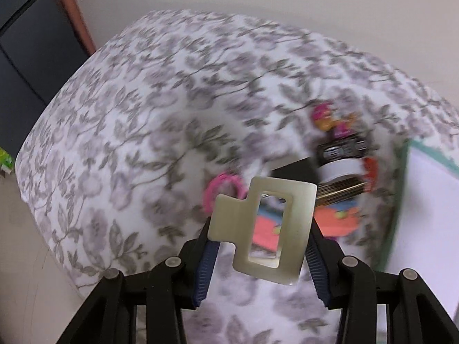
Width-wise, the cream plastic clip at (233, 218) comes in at 5 centimeters.
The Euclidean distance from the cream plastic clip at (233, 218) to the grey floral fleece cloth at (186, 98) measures 30 centimeters.
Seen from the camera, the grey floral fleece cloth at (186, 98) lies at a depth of 34 centimeters.
